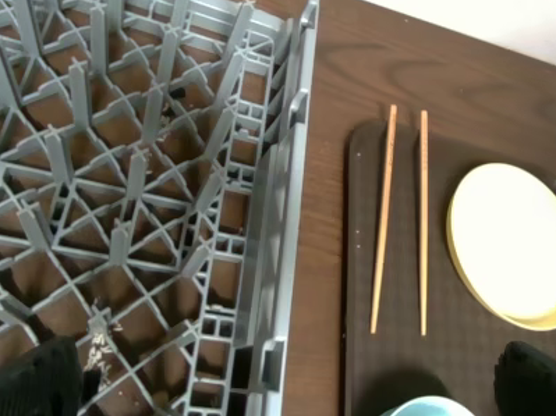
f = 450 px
From the camera, how far is the surface at (356, 338)? Tell me briefly.
Around 40.1 centimeters.

Tell me how far into the scene the surface at (80, 156) sits, measured from the camera. Tell me briefly.
The surface at (80, 156) sits about 36.9 centimeters away.

Which has the lower depth value, the surface at (278, 376) or the surface at (454, 266)? Tell me briefly.
Closer: the surface at (278, 376)

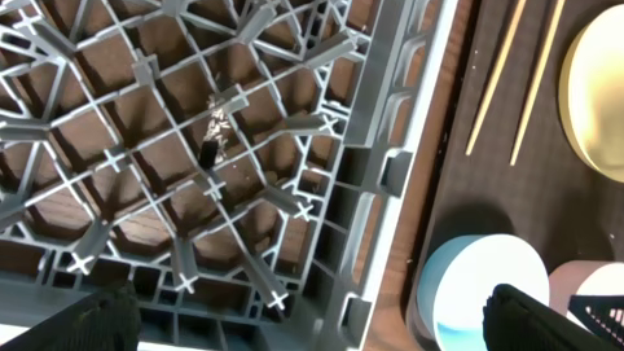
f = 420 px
From the camera, how far is the surface at (611, 166)? Tell me briefly.
Around 44.8 centimeters.

Tell me how far into the scene the surface at (482, 21) sits, measured from the camera. Tell me briefly.
The surface at (482, 21) sits about 38.3 centimeters away.

Which has the lower depth value, the surface at (71, 53) or the surface at (615, 21)? Tell me briefly.
Closer: the surface at (71, 53)

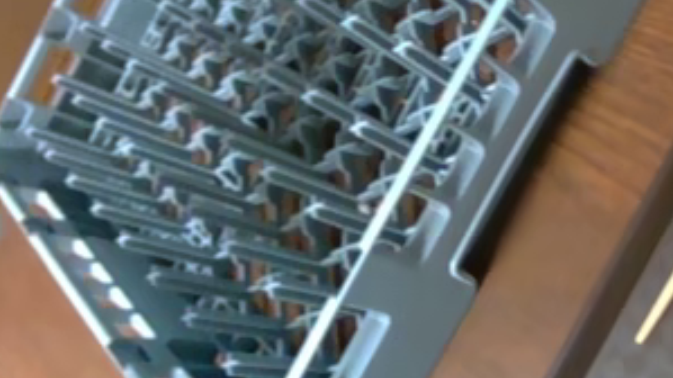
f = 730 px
From the camera, how far is the surface at (271, 82)? Tell me briefly.
Around 61.3 centimeters.

Tell me how far into the scene the surface at (467, 347) sits, measured from the camera. Tell me briefly.
The surface at (467, 347) sits about 43.9 centimeters away.

Which has the lower depth value, the surface at (39, 21) or the surface at (383, 167)? Tell me briefly.
Closer: the surface at (383, 167)

